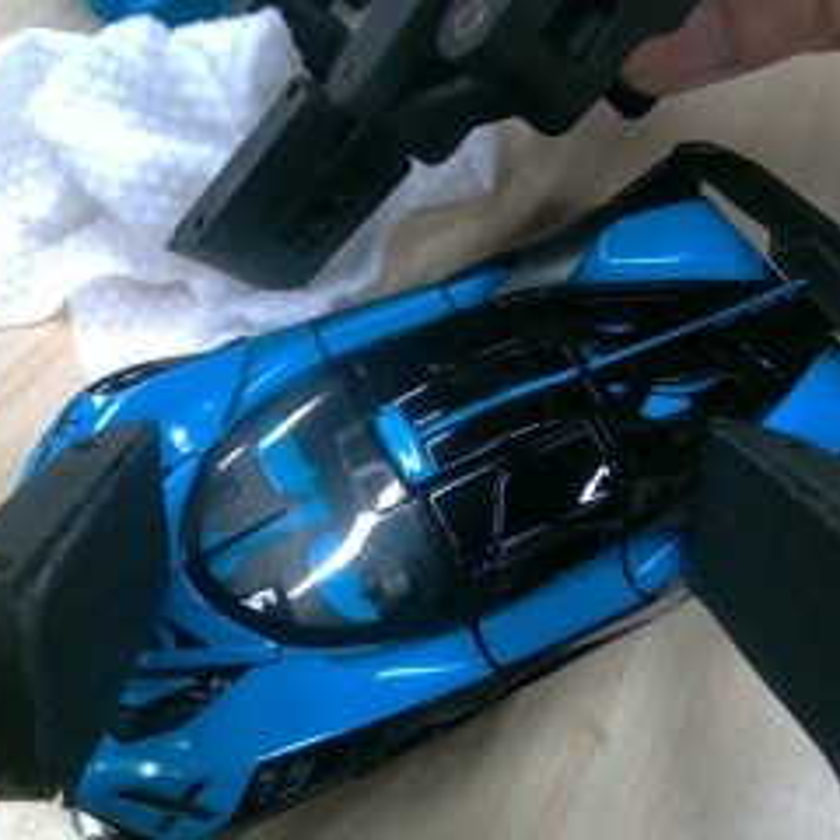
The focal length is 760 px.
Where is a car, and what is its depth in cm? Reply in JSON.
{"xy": [432, 449], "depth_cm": 10.4}
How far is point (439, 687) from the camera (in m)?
0.096
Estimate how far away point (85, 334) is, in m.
0.148
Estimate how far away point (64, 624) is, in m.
0.063
